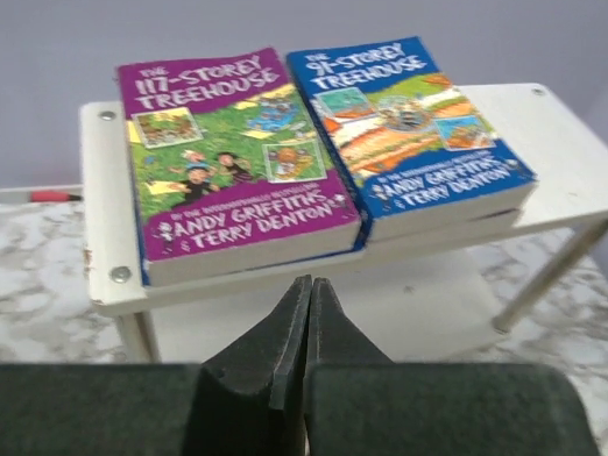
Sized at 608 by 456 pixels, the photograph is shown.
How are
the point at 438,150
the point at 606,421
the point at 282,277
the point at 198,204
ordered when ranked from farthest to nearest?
the point at 606,421
the point at 438,150
the point at 282,277
the point at 198,204

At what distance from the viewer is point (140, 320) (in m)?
0.32

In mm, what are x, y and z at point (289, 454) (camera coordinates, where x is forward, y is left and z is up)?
(64, 2, -32)

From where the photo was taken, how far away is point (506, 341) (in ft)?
2.30

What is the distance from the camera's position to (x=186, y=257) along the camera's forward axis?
262mm

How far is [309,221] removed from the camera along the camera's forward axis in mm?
286

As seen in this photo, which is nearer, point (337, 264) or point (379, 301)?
point (337, 264)

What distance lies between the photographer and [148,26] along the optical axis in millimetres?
604

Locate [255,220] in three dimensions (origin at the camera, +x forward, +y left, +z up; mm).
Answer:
(283, 29, 5)

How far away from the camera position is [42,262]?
0.68 metres

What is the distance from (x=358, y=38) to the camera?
669 millimetres

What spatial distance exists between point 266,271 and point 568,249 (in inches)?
14.87

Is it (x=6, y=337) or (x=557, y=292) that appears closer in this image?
(x=6, y=337)

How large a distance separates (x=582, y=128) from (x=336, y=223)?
0.36m

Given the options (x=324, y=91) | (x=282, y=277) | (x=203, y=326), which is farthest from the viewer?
(x=203, y=326)

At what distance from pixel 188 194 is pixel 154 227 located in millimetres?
32

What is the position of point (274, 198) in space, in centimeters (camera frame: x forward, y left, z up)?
(29.6, 1.9, 1.9)

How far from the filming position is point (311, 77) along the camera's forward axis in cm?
37.7

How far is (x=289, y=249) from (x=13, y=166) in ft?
2.12

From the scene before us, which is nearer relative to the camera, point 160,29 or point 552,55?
point 160,29

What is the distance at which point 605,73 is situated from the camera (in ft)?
2.64

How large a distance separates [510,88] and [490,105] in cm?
5.4

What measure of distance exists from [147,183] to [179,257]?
6.2cm
